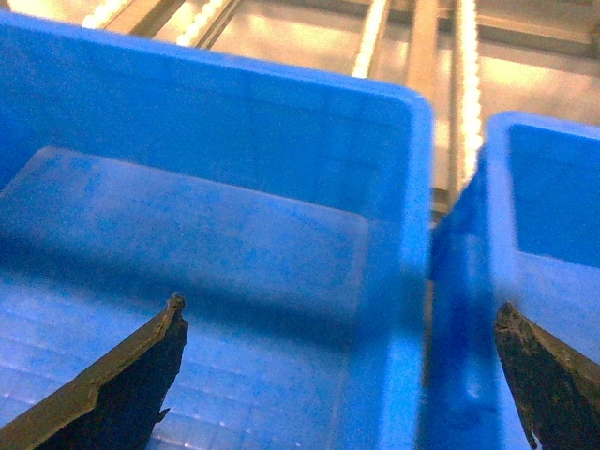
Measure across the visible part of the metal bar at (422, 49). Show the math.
True span ≈ 4.4 cm
Opposite edges: (409, 49), (436, 51)
Span in the image = sqrt((436 - 409)^2 + (51 - 49)^2) = 27 px
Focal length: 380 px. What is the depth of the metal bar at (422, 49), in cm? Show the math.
Depth = focal length * true span / span in the image = 380 * 4.4 / 27 = 61.9 cm
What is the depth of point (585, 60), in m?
0.748
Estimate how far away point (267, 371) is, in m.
0.324
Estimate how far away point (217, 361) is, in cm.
32.7
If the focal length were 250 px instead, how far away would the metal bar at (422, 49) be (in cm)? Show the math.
Depth = focal length * true span / span in the image = 250 * 4.4 / 27 = 40.7 cm
